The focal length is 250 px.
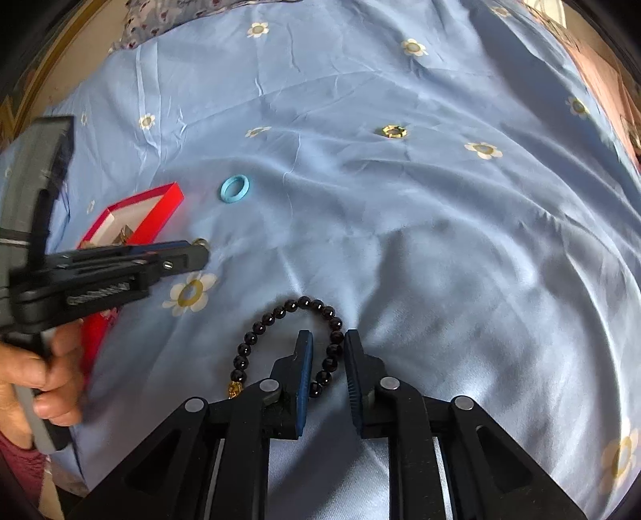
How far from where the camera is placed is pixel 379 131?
0.874ft

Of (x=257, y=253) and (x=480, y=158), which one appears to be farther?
(x=480, y=158)

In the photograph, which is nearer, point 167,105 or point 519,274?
point 519,274

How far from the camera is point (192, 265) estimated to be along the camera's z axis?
0.159 m

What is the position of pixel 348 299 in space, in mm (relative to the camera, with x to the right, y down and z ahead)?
(12, 14, 135)

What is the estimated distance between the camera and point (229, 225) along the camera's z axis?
210mm

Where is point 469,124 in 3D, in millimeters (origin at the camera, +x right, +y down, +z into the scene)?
(209, -219, 265)

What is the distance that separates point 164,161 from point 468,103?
60.8cm

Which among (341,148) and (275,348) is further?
(341,148)

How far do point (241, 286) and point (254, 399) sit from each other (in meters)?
0.106

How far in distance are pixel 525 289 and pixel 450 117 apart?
0.989ft

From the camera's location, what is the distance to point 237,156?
0.912ft

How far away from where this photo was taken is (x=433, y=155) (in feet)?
0.686

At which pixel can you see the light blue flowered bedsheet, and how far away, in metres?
(440,239), 0.142 metres

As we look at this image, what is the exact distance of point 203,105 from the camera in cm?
38.9

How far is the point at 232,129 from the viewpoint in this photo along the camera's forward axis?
0.380 m

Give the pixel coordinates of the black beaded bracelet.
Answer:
[280,340]

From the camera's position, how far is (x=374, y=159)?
0.716 feet

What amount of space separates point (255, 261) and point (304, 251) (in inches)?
1.46
